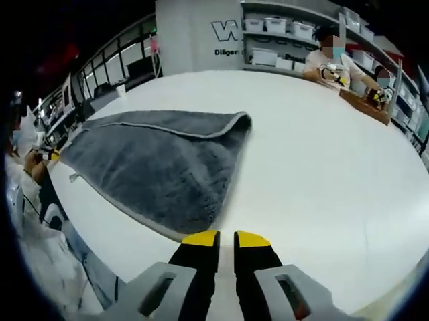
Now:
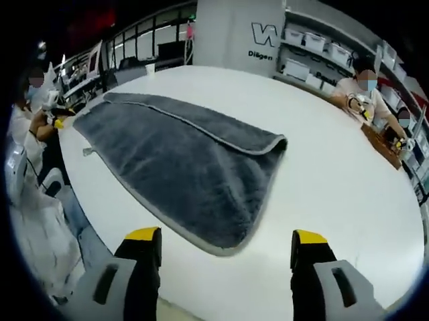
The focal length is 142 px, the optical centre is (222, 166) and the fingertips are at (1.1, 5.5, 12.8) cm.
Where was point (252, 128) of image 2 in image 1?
[215, 115]
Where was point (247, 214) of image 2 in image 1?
[213, 195]
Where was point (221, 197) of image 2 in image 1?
[186, 184]
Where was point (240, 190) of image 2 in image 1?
[206, 174]
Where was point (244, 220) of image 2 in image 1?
[210, 201]
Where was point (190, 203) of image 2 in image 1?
[157, 197]
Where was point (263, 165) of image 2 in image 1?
[228, 146]
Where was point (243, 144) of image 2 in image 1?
[204, 130]
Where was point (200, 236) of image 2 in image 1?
[169, 226]
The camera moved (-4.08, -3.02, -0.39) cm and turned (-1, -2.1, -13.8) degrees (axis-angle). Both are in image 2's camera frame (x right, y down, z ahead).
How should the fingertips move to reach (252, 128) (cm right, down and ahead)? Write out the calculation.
Same point in image 1: (215, 115)
Lens distortion: small
Without the rotation = (215, 115) rotated by (1, 2.1, 13.8) degrees = (233, 113)
Shift in x = 233 − 252 = -19 px
Pixels from centre = 233 − 222 = 11 px
Depth = (focal length × move right − pixels from centre × move ahead) ÷ shift = (142 × (-4.08) − 11 × (-0.39)) ÷ (-19) = (-579.36 − (-4.29)) ÷ (-19) = -575.07 ÷ (-19) = 30.3 cm
Right of the camera ≈ 6.6 cm
Down from the camera ≈ -8.5 cm
Offset = (right, down, depth) − fingertips = (6.6, -8.5, 30.3) − (1.1, 5.5, 12.8) = (5.5, -14.0, 17.5) cm
Between the fingers? no
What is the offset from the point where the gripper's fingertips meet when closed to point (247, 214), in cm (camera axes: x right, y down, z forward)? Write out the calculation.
Same point in image 1: (213, 195)
Lens distortion: small
Without the rotation = (213, 195) rotated by (1, 2.1, 13.8) degrees = (212, 190)
Shift in x = 212 − 247 = -35 px
Pixels from centre = 212 − 222 = -10 px
Depth = (focal length × move right − pixels from centre × move ahead) ÷ shift = (142 × (-4.08) − (-10) × (-0.39)) ÷ (-35) = (-579.36 − 3.9) ÷ (-35) = -583.26 ÷ (-35) = 16.7 cm
Right of the camera ≈ 3.0 cm
Down from the camera ≈ 5.9 cm
Offset = (right, down, depth) − fingertips = (3.0, 5.9, 16.7) − (1.1, 5.5, 12.8) = (1.9, 0.4, 3.9) cm
Between the fingers? no
